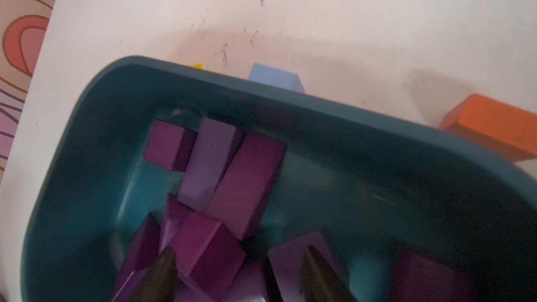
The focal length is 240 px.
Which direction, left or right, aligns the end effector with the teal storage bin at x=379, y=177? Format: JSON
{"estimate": "right"}

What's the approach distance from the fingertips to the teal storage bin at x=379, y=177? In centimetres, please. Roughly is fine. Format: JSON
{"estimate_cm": 5}

